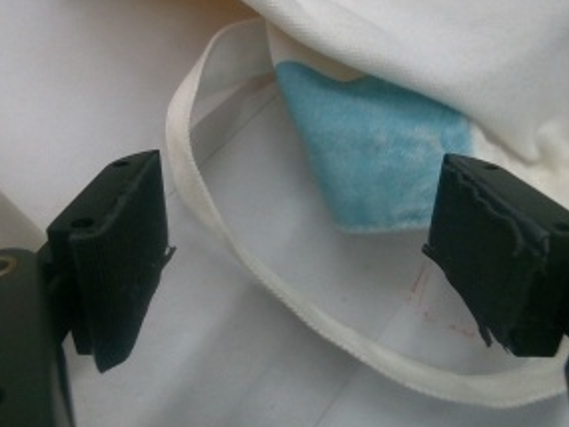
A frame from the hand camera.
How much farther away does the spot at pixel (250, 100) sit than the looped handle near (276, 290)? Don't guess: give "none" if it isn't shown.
1.9 inches more distance.
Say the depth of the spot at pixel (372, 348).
About 5.5 inches from the camera.
